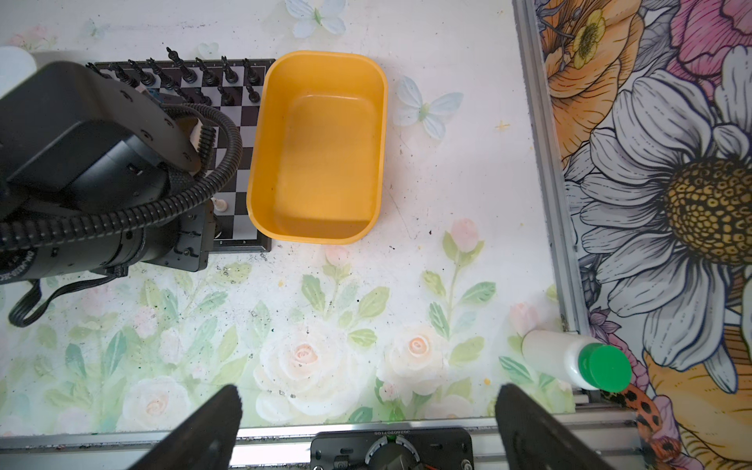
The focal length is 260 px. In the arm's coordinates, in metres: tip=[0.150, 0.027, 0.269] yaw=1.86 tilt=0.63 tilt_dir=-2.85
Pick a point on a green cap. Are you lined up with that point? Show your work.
Green cap: pixel (604, 363)
Where the gripper would land if lowered vertically: (366, 322)
Gap right in the picture ≈ 0.225 m
Gap up in the picture ≈ -0.026 m
Picture right, in the arm's axes = (cos(yaw), sin(yaw)) = (cos(1.86), sin(1.86)) = (-0.285, 0.958)
Picture up, in the arm's axes = (-sin(yaw), cos(yaw)) = (-0.958, -0.285)
Move = gap right * picture right + gap up * picture up = 0.225 * (-0.285, 0.958) + (-0.026) * (-0.958, -0.285) = (-0.039, 0.223) m
Target = tip + move = (0.150, 0.027) + (-0.039, 0.223) = (0.111, 0.250) m
Distance to move = sqrt((-0.039)^2 + 0.223^2) = 0.226 m
Lined up (within 0.02 m)? 0.226 >= 0.02, so no
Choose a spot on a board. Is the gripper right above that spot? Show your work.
Board: pixel (241, 239)
Where the gripper would land if lowered vertically: (366, 322)
Gap right in the picture ≈ -0.171 m
Gap up in the picture ≈ 0.107 m
Picture right, in the arm's axes = (cos(yaw), sin(yaw)) = (cos(1.86), sin(1.86)) = (-0.285, 0.958)
Picture up, in the arm's axes = (-sin(yaw), cos(yaw)) = (-0.958, -0.285)
Move = gap right * picture right + gap up * picture up = -0.171 * (-0.285, 0.958) + 0.107 * (-0.958, -0.285) = (-0.054, -0.194) m
Target = tip + move = (0.150, 0.027) + (-0.054, -0.194) = (0.096, -0.167) m
Distance to move = sqrt((-0.054)^2 + (-0.194)^2) = 0.201 m
Lined up (within 0.02 m)? 0.201 >= 0.02, so no
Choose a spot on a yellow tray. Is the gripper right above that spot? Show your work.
Yellow tray: pixel (317, 163)
Where the gripper would land if lowered vertically: (366, 322)
Gap right in the picture ≈ -0.072 m
Gap up in the picture ≈ 0.217 m
Picture right, in the arm's axes = (cos(yaw), sin(yaw)) = (cos(1.86), sin(1.86)) = (-0.285, 0.958)
Picture up, in the arm's axes = (-sin(yaw), cos(yaw)) = (-0.958, -0.285)
Move = gap right * picture right + gap up * picture up = -0.072 * (-0.285, 0.958) + 0.217 * (-0.958, -0.285) = (-0.187, -0.131) m
Target = tip + move = (0.150, 0.027) + (-0.187, -0.131) = (-0.037, -0.104) m
Distance to move = sqrt((-0.187)^2 + (-0.131)^2) = 0.228 m
Lined up (within 0.02 m)? 0.228 >= 0.02, so no
